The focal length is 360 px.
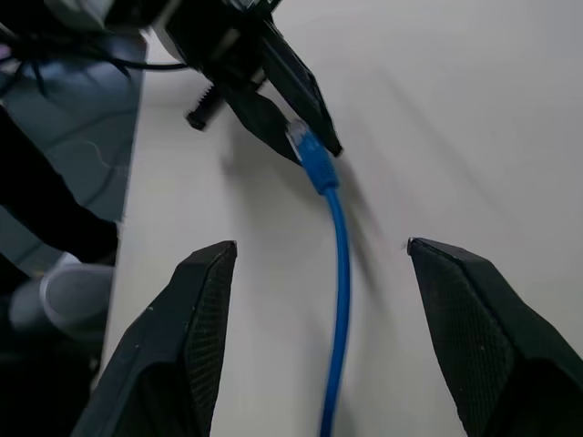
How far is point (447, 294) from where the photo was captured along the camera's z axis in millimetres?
77

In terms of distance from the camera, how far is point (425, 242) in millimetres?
95

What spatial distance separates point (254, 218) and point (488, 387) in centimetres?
16.1

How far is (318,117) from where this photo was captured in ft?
0.512

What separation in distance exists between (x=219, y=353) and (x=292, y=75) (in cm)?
12.7

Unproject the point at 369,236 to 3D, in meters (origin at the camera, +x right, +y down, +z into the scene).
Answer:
(0.044, 0.009, 0.190)

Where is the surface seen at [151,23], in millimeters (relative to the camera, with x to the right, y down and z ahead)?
(-65, -95, 172)

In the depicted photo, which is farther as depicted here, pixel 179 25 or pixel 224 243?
pixel 179 25

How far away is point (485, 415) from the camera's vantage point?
6.4cm

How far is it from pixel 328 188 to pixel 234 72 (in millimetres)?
81

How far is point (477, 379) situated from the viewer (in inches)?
2.58

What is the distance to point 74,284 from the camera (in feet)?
1.211

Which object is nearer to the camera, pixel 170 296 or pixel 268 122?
pixel 170 296

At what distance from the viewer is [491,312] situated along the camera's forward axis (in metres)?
0.064

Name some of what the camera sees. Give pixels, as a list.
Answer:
- cable plug [311, 153]

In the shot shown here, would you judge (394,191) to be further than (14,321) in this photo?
No

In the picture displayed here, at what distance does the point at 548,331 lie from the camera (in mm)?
62

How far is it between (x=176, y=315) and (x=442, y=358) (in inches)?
2.35
